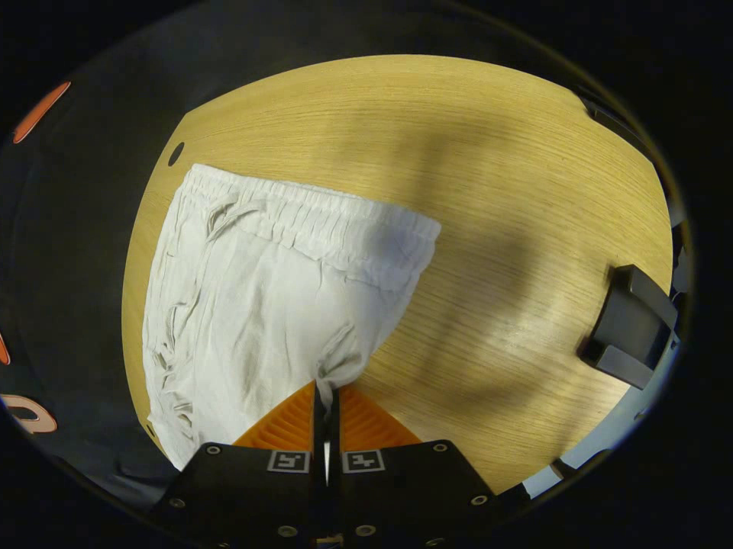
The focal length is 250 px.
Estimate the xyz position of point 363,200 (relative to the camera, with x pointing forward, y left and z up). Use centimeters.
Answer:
(13.3, 0.1, 4.7)

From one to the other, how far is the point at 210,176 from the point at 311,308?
0.202 metres

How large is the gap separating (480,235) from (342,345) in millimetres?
98

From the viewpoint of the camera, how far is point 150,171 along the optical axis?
1.083 ft

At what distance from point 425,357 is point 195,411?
26.1 cm

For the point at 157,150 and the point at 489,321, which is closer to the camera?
the point at 489,321

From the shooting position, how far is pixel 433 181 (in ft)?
0.406

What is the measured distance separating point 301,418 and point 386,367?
0.179 feet

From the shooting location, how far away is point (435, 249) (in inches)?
4.74

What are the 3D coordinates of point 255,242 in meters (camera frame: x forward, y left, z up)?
(0.162, 0.079, 0.027)

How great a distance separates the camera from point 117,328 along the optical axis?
33.9cm

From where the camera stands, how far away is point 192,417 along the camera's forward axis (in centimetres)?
18.7

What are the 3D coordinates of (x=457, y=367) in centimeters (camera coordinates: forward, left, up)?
(10.9, -4.8, -5.1)

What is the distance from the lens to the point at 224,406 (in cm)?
16.3

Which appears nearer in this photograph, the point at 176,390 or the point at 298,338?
the point at 298,338

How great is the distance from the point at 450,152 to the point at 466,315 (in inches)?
4.00

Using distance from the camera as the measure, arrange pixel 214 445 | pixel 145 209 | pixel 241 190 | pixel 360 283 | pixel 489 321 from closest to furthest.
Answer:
1. pixel 214 445
2. pixel 489 321
3. pixel 360 283
4. pixel 241 190
5. pixel 145 209

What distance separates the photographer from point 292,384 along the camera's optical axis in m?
0.139

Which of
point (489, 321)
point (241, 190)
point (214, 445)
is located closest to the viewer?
point (214, 445)

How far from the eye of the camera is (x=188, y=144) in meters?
0.267

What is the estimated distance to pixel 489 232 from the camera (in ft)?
0.362

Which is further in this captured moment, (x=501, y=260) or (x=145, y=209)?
(x=145, y=209)

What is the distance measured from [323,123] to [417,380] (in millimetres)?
212
